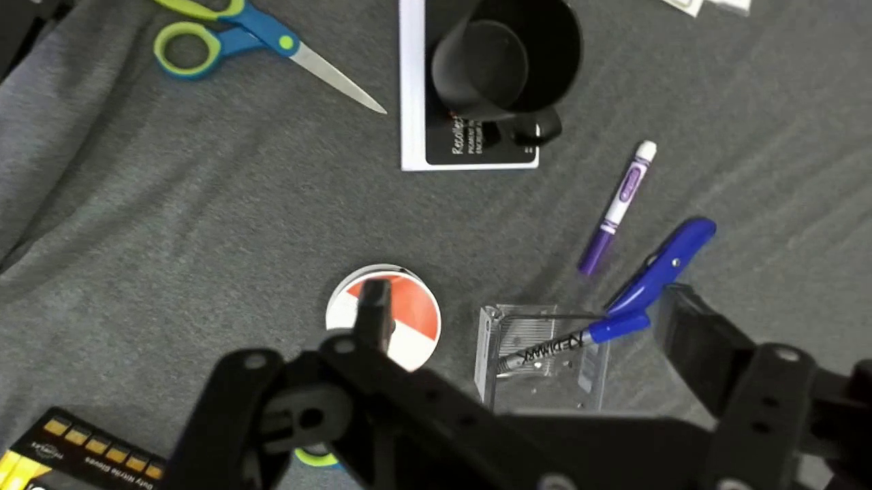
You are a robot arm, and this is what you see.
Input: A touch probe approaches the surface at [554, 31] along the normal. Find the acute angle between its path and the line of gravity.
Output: 85 degrees.
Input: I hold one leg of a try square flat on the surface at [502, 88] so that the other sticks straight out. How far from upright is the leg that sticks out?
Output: 13 degrees.
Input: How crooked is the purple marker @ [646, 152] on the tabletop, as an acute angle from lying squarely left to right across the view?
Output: 63 degrees.
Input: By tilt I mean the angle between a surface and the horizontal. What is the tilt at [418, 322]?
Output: 0 degrees.
